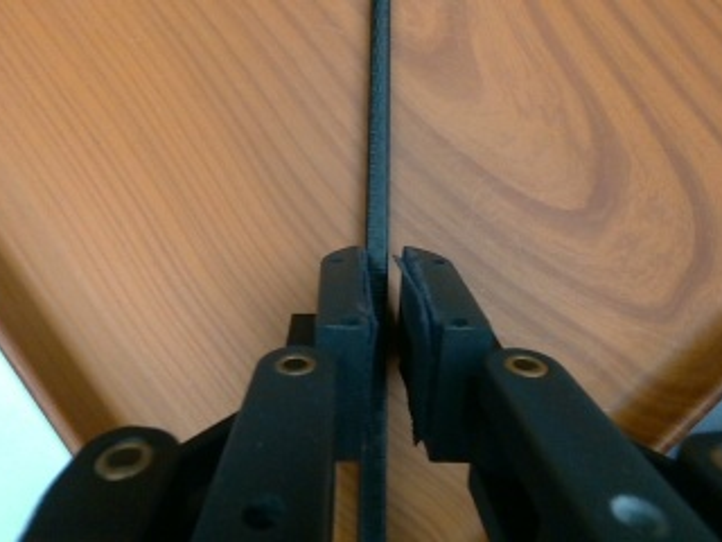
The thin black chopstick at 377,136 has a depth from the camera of 11.9 centimetres.
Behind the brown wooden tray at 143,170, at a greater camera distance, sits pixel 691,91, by 2.1 centimetres.
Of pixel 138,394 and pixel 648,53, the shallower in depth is pixel 138,394.
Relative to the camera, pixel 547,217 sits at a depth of 12.2 centimetres.
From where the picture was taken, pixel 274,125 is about 11.8 centimetres away.
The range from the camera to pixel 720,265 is 12.6 centimetres.
